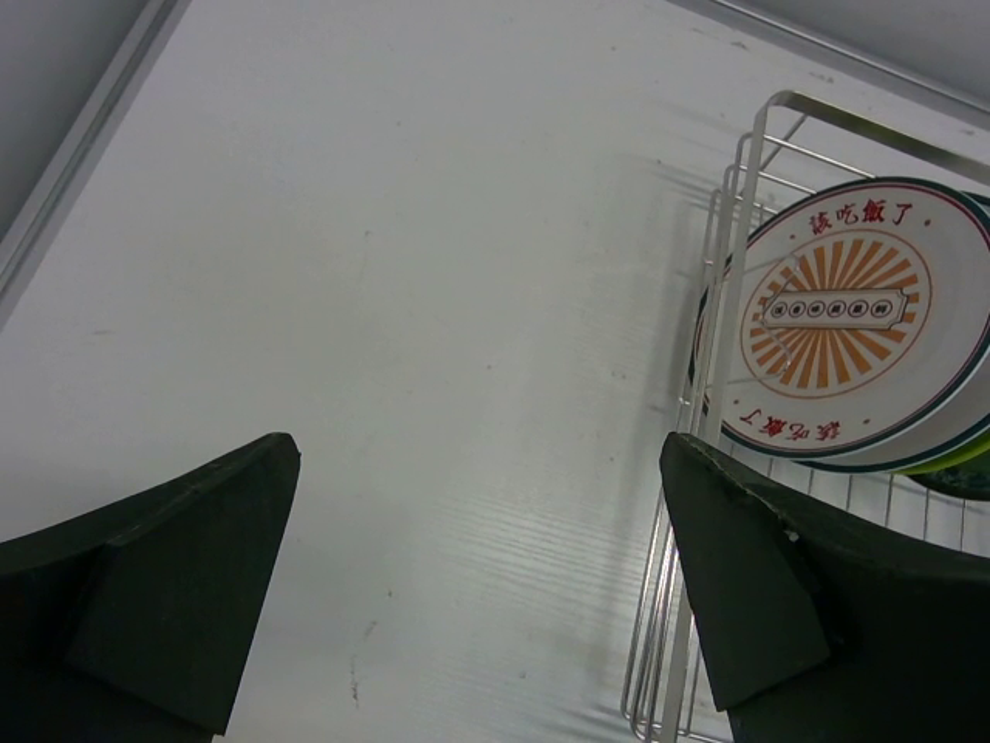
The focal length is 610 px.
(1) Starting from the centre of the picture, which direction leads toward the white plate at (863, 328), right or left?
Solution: right
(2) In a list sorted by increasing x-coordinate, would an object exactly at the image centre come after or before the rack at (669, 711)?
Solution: before
